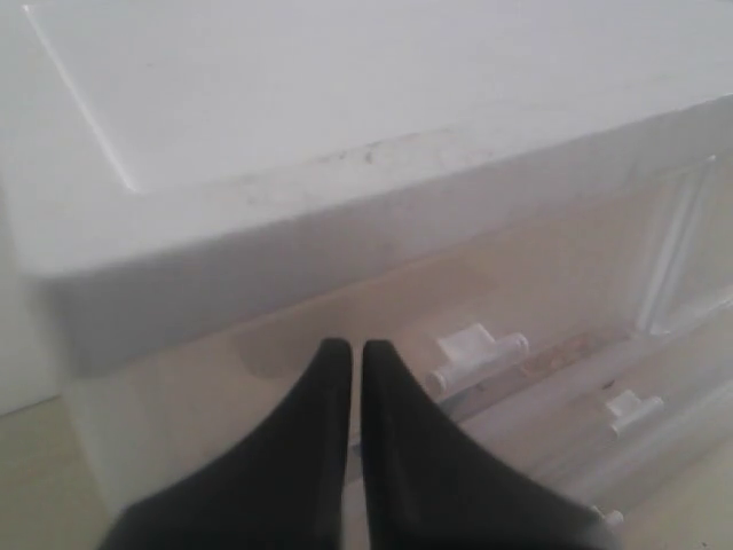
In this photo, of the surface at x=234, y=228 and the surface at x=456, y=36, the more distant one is the surface at x=456, y=36.
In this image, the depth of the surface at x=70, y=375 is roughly 4 inches.
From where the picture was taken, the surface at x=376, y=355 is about 4 inches away.
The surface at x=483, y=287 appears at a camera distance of 6 inches.
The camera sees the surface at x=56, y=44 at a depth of 8 inches.
